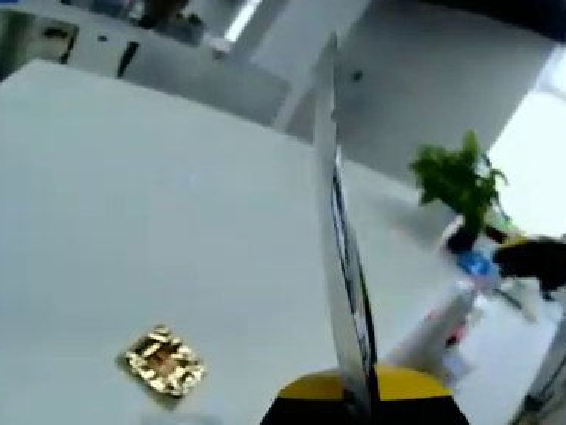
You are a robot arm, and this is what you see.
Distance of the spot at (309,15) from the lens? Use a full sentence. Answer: In this image, the depth of the spot at (309,15) is roughly 236.5 cm.
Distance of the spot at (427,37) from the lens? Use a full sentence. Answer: In this image, the depth of the spot at (427,37) is roughly 255.2 cm.
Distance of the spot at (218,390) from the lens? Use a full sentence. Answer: In this image, the depth of the spot at (218,390) is roughly 24.4 cm.
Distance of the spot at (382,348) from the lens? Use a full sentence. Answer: In this image, the depth of the spot at (382,348) is roughly 38.5 cm.
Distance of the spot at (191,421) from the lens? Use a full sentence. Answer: In this image, the depth of the spot at (191,421) is roughly 20.8 cm.
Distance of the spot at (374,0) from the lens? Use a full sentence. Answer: In this image, the depth of the spot at (374,0) is roughly 307.4 cm.
